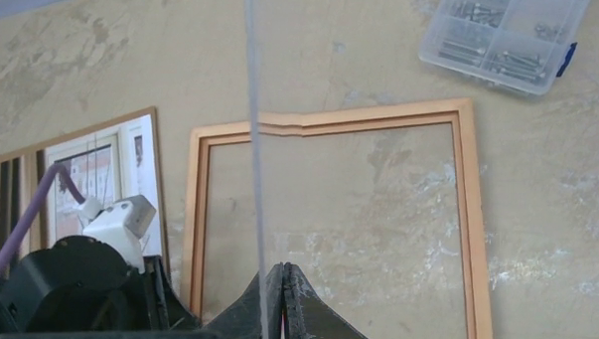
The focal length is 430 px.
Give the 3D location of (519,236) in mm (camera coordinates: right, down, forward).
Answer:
(219, 67, 432)

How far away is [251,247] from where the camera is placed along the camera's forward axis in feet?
1.657

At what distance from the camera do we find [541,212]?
43.2cm

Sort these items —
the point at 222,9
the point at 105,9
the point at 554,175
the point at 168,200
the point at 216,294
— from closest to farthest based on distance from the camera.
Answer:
the point at 554,175
the point at 216,294
the point at 168,200
the point at 222,9
the point at 105,9

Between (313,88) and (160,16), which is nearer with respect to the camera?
(313,88)

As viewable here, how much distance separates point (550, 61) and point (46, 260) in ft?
1.575

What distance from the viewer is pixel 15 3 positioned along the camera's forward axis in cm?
72.9

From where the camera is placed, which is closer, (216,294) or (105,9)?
(216,294)

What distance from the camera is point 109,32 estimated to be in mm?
660

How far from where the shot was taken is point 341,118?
20.29 inches

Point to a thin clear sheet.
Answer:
(253, 103)

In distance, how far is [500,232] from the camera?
1.435 ft

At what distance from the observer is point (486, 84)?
481mm

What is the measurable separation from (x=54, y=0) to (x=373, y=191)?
0.618 metres

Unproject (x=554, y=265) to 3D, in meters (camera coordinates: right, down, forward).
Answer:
(0.247, 0.094, 0.416)

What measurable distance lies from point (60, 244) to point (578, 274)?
0.452 m

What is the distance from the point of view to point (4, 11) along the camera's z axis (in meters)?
0.740

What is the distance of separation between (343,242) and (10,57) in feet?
2.087
